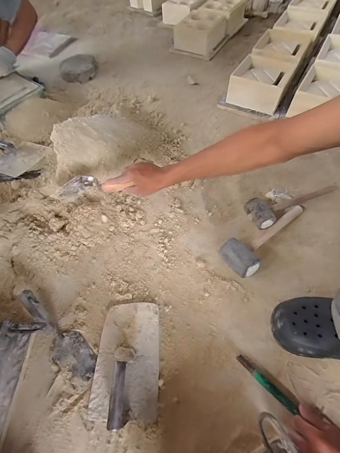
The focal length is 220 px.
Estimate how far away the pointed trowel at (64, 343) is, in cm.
51.3
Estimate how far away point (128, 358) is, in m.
0.432
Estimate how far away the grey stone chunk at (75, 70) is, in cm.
112.1
